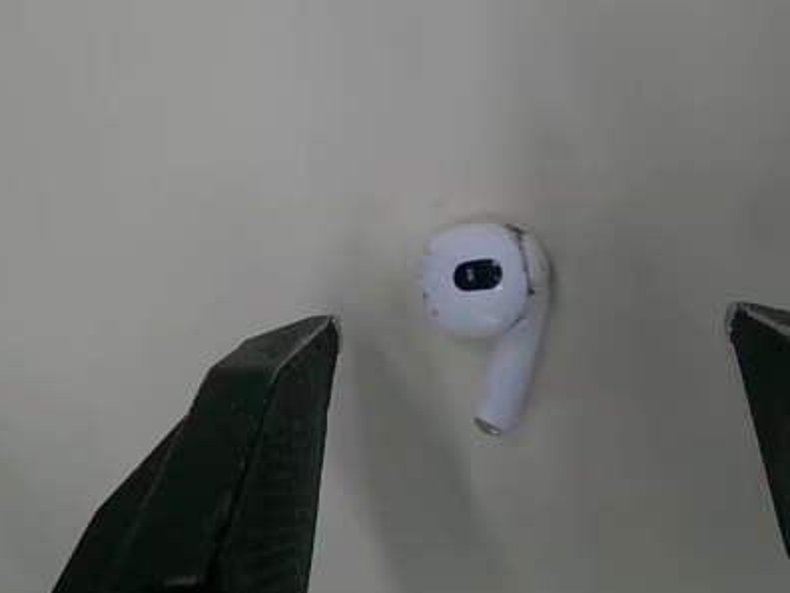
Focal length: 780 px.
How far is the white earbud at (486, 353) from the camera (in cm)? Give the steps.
Physical size ≈ 3.0 cm
Endpoints: (486, 224), (486, 432)
Size in the image = 432 - 224 = 208 px
Depth = focal length * physical size / size in the image = 780 * 3.0 / 208 = 11.2 cm
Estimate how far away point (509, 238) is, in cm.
10.2
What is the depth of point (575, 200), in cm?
10.3
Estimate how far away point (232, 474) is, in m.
0.066
